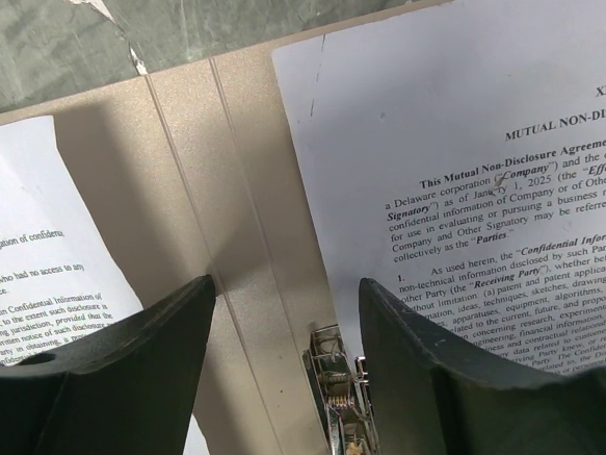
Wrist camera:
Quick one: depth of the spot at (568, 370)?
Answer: 16.9 centimetres
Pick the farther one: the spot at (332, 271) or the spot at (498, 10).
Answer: The spot at (332, 271)
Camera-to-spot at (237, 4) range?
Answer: 11.8 centimetres
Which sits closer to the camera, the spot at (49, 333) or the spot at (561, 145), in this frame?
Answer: The spot at (561, 145)
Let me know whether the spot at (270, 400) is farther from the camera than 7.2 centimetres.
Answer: Yes
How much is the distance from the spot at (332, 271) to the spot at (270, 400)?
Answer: 6.7 centimetres
